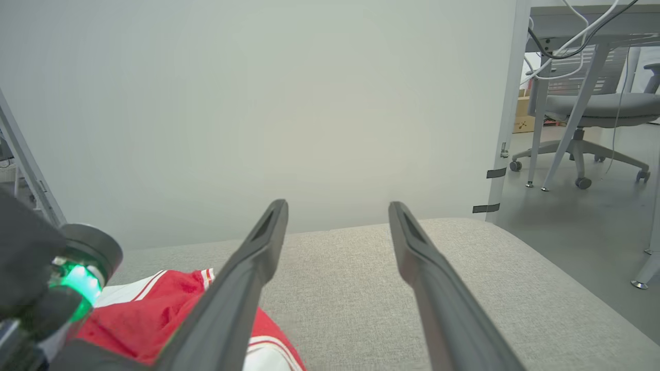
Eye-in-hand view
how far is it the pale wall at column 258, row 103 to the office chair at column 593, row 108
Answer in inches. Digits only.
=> 61.2
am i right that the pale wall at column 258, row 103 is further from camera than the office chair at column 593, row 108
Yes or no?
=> no
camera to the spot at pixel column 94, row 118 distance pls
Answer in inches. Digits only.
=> 23.0
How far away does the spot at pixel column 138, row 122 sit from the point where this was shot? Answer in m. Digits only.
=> 0.585
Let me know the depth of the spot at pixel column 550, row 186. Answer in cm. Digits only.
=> 132.6
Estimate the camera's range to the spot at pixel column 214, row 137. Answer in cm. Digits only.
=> 59.1
